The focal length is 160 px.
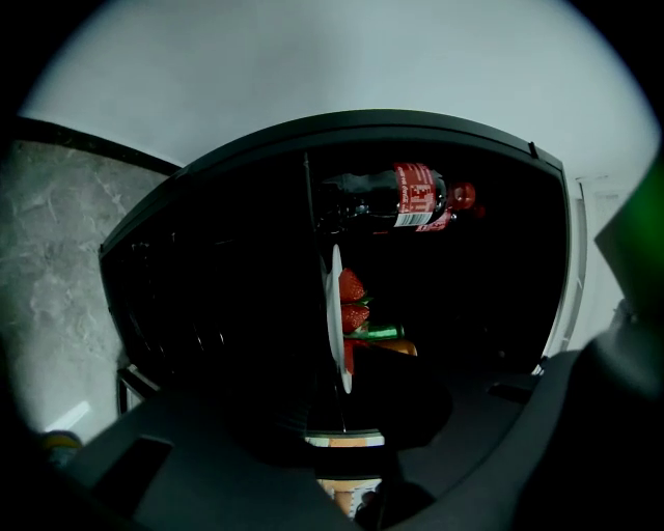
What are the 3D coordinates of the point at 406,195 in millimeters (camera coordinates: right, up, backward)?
(56, 55, -109)

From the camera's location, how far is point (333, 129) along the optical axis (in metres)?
0.093

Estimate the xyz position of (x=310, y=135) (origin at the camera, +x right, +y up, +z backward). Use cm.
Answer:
(-1.7, 9.6, -9.4)

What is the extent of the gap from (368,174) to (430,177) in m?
0.050

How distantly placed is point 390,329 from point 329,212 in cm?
23.2

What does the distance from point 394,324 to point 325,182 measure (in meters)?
0.262

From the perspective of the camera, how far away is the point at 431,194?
0.351 ft

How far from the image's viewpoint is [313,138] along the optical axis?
95 millimetres

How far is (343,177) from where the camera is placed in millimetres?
115

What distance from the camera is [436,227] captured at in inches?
7.17

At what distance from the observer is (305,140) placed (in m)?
0.095

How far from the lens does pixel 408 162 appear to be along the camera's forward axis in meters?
0.111

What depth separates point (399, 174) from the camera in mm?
106

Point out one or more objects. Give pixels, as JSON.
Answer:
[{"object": "fridge", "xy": [209, 310]}, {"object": "cola bottle", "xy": [388, 199]}]
